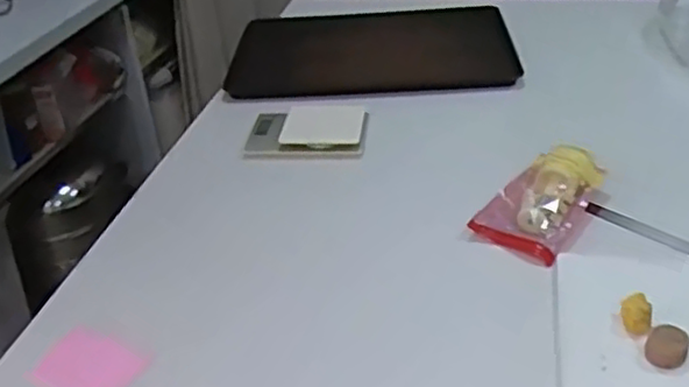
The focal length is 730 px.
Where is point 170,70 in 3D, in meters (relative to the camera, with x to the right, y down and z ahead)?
(-0.606, -0.427, 2.554)

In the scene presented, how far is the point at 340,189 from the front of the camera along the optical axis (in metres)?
1.281

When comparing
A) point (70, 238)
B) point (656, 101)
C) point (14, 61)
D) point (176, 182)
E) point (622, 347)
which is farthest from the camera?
point (70, 238)

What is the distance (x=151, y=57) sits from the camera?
7.945 feet

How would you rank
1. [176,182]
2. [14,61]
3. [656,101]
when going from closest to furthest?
[176,182] < [656,101] < [14,61]

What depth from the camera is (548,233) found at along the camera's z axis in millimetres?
1011

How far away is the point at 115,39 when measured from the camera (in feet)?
7.278

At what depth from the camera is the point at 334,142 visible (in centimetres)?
132.9

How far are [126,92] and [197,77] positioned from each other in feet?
1.399

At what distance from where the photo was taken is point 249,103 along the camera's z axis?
59.12 inches

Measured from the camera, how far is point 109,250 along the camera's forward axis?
1096 millimetres

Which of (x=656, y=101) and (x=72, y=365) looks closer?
(x=72, y=365)

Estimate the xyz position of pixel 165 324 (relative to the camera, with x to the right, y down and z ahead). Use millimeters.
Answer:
(-238, 175, 979)

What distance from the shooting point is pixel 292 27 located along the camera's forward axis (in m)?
1.580

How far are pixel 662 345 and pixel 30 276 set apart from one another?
1806 millimetres

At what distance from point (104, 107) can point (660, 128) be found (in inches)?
61.96

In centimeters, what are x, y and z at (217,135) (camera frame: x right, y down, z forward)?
(-23.7, -10.7, 136.5)

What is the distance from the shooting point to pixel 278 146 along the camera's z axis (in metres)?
1.308

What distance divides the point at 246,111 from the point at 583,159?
26.41 inches

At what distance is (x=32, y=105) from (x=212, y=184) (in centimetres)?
93.9

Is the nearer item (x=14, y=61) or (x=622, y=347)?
(x=622, y=347)

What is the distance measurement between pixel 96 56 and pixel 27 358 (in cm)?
143.0

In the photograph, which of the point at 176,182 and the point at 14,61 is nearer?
the point at 176,182
